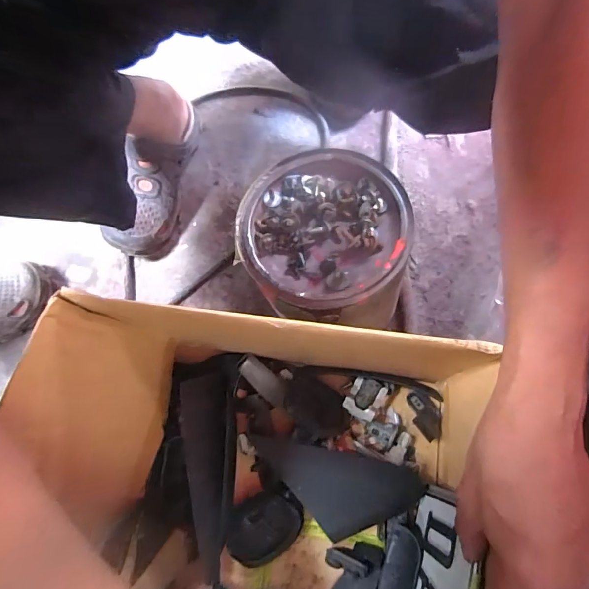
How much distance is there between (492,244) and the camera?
50.4 cm

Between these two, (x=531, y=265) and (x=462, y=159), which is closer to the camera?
(x=531, y=265)

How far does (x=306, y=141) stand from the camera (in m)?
0.605

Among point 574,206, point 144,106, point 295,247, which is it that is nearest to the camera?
point 574,206

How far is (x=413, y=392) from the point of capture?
16.85 inches

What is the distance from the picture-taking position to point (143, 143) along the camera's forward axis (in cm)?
53.9

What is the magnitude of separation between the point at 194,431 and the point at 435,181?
47.5 centimetres

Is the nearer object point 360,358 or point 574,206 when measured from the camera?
point 574,206

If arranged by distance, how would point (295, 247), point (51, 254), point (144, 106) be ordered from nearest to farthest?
point (295, 247) → point (144, 106) → point (51, 254)

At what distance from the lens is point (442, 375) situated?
37.0 cm

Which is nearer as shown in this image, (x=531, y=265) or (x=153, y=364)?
(x=531, y=265)

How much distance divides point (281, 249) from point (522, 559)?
282mm

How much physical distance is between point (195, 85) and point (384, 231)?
0.527m

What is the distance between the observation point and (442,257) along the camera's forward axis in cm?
51.4

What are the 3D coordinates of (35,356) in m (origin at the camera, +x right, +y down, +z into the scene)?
(-0.180, 0.044, 0.289)

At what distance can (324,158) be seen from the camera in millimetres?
368

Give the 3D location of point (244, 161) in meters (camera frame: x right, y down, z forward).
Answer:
(-0.075, -0.208, 0.599)

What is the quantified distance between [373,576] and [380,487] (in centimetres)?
8.3

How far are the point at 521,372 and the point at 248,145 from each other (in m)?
0.534

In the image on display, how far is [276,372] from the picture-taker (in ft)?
1.405

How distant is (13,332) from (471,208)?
0.656m

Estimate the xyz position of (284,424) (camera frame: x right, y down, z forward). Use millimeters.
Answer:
(-9, 141, 414)

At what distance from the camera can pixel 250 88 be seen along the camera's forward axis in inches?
25.61
